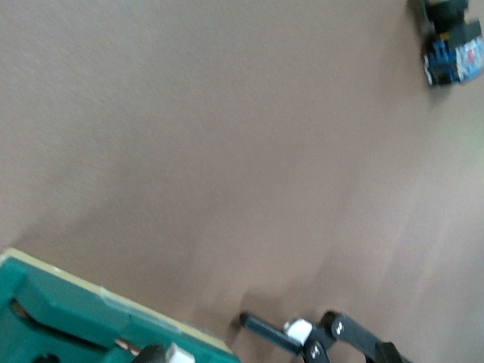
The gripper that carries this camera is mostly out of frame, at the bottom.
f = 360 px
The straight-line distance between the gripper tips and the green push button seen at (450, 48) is 9.6 inches.
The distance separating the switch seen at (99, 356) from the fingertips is 2.8 inches.
